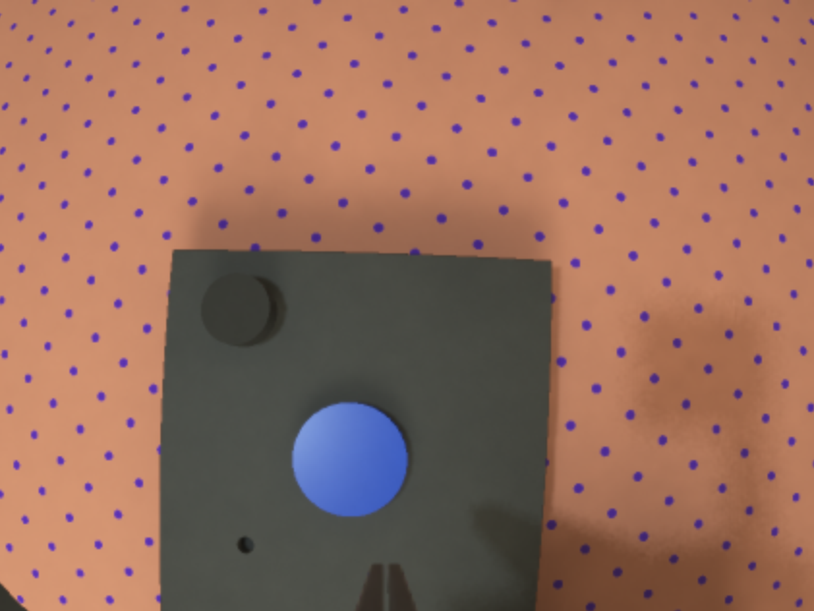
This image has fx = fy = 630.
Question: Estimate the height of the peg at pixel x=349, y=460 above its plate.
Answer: 0.006 m

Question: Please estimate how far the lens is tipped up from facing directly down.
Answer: 8°

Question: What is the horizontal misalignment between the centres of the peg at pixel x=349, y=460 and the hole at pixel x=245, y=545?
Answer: 0.053 m

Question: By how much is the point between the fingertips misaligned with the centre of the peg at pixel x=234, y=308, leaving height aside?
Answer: 0.093 m

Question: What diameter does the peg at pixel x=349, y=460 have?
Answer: 0.041 m

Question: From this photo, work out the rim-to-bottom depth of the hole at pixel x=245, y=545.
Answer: 0.006 m

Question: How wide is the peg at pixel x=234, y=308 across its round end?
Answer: 0.026 m

